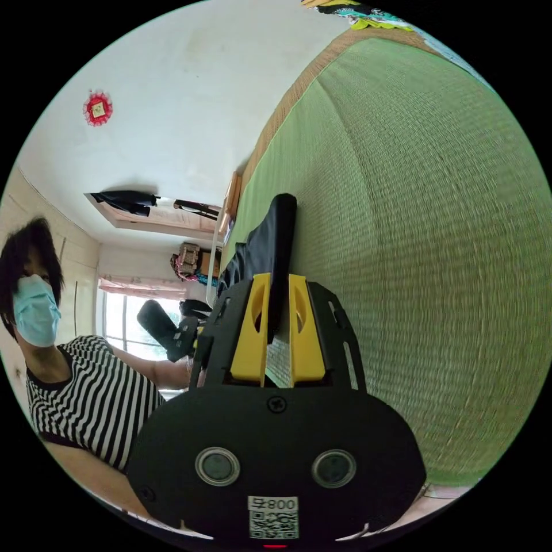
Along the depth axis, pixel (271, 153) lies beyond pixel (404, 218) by 49 cm.
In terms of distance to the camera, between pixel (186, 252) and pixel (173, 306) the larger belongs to pixel (173, 306).
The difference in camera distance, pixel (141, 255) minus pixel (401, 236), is 326 cm.
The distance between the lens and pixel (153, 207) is 196 cm.
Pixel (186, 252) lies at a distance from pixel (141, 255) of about 172 cm.
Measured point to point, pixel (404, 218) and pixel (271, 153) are 74 cm apart.
